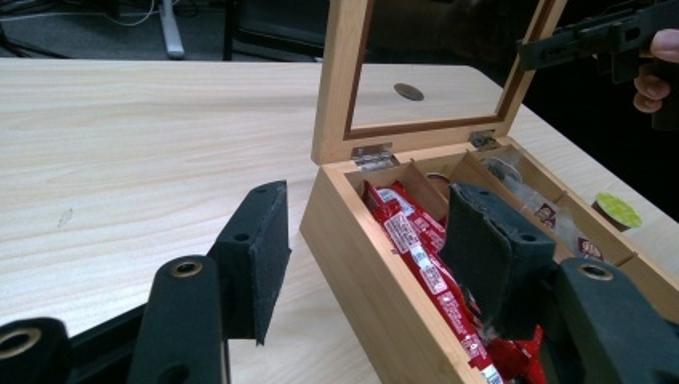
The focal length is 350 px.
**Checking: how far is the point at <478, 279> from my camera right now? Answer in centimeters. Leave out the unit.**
8.3

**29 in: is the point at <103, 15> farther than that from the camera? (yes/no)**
Yes

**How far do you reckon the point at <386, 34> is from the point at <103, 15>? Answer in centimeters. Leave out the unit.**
193.5

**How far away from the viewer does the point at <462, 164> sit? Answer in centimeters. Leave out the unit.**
32.0

